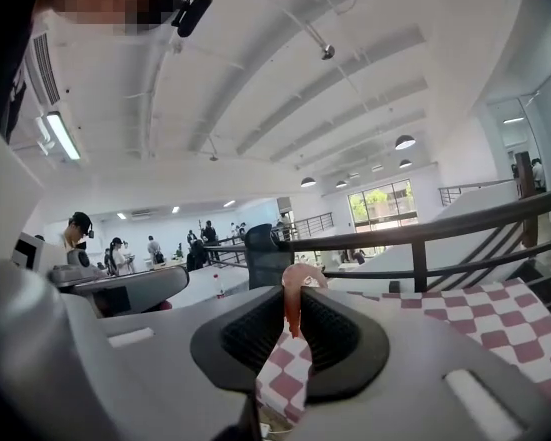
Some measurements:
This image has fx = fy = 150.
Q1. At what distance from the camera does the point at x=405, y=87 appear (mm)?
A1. 1998 millimeters

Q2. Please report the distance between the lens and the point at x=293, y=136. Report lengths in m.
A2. 4.255 meters

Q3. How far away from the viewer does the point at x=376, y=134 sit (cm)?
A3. 373.5 centimeters

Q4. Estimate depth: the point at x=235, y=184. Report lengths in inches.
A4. 182.1 inches

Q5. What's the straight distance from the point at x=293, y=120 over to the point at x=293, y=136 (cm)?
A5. 84.9 centimeters

